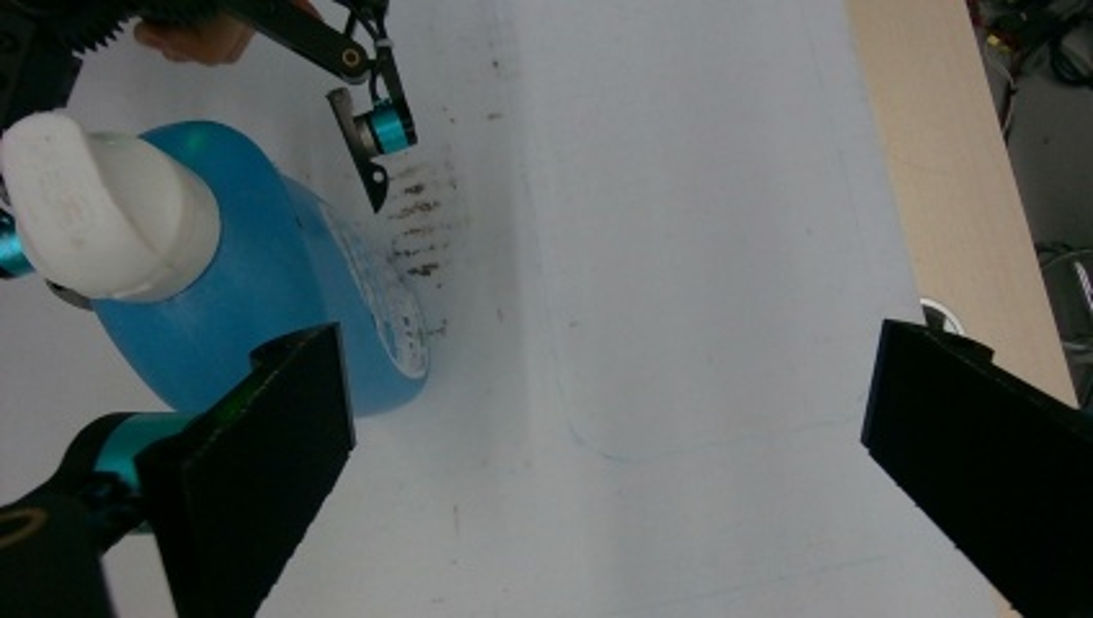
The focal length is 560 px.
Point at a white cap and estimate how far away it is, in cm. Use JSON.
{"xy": [114, 209], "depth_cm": 10.7}
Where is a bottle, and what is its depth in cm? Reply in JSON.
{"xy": [168, 225], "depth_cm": 11.4}
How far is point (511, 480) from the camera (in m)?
0.29
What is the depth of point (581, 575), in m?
0.28
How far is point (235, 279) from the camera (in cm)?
13.4
